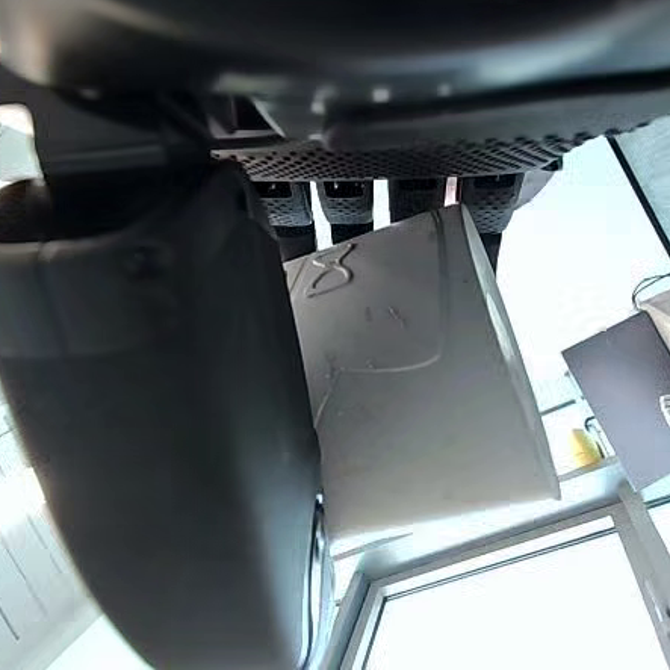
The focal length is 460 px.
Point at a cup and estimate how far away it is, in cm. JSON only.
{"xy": [409, 383], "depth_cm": 9.0}
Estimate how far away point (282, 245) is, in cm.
13.2
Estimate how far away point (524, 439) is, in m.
0.08
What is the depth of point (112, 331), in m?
0.04
